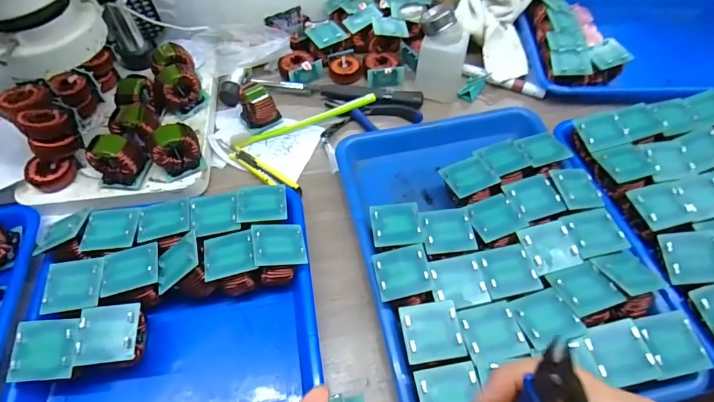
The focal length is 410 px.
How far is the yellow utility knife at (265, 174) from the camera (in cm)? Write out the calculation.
Opposite edges: (232, 150), (301, 194)
Actual size across the view ~ 9.5 cm
Size in pixels = sqrt((301 - 232)**2 + (194 - 150)**2) = 82 px
Depth = focal length * actual size / size in pixels = 410 * 9.5 / 82 = 47.5 cm
